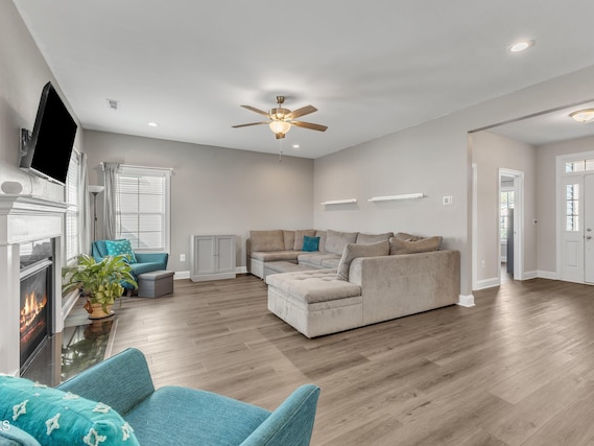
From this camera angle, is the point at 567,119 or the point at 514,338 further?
the point at 567,119

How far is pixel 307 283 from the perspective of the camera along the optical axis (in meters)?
3.18

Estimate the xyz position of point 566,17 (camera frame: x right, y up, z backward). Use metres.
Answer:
(2.07, 1.58, -2.18)

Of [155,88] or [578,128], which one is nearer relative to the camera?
[155,88]

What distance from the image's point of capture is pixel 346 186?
6.47 metres

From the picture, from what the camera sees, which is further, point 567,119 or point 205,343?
point 567,119

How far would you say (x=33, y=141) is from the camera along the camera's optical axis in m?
2.31

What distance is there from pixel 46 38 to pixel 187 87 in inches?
48.7

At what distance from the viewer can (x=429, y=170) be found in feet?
14.9

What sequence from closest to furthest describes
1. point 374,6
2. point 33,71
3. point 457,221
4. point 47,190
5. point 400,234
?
point 374,6
point 33,71
point 47,190
point 457,221
point 400,234

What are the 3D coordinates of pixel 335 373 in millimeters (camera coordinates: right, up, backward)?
(306, -1169, -2293)

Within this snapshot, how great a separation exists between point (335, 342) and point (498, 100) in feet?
11.6

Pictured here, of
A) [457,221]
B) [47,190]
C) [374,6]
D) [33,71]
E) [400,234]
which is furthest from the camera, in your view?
[400,234]

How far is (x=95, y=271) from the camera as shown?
356 cm

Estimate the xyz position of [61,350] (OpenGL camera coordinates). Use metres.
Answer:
(-2.13, -1.15, -2.79)

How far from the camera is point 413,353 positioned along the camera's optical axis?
259 centimetres

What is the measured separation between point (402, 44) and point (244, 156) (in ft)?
14.9

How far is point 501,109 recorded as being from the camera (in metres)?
3.57

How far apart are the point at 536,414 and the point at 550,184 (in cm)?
567

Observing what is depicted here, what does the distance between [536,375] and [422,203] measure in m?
2.90

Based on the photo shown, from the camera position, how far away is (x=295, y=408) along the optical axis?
2.97ft

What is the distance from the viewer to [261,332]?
10.3 feet

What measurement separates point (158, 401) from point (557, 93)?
439 centimetres
